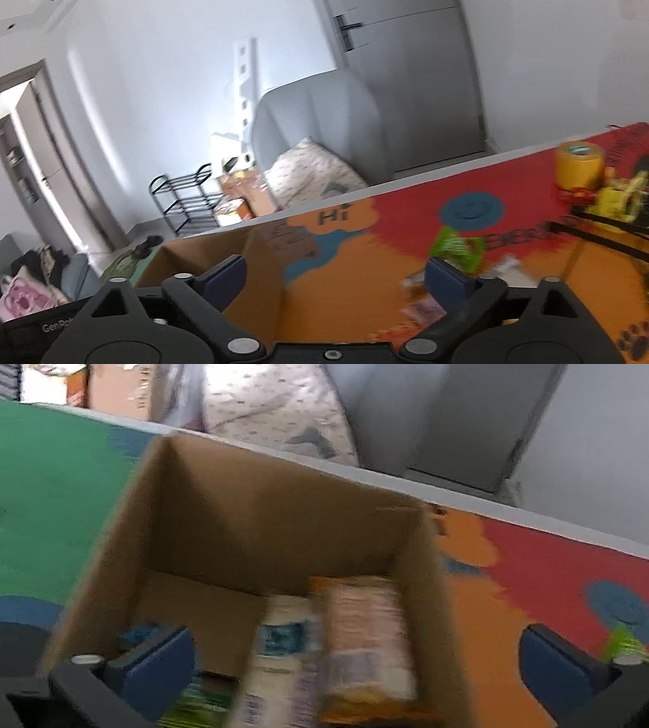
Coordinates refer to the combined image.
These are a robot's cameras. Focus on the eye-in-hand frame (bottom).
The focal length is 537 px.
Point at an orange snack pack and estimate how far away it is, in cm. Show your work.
Pixel: (364, 647)
Opposite edges: (325, 647), (408, 638)
Apparent size = sqrt((408 - 325)^2 + (647 - 638)^2) = 83 px
True size ≈ 3.8 cm
Distance = focal length * true size / apparent size = 537 * 3.8 / 83 = 24.6 cm
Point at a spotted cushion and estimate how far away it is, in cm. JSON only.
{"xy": [270, 396], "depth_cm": 89.9}
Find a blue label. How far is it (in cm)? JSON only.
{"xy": [281, 639], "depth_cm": 26.8}
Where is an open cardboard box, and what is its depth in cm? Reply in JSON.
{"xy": [436, 597], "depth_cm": 25.1}
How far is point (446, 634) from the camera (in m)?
0.23
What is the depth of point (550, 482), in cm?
183.3
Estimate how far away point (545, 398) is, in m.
1.97
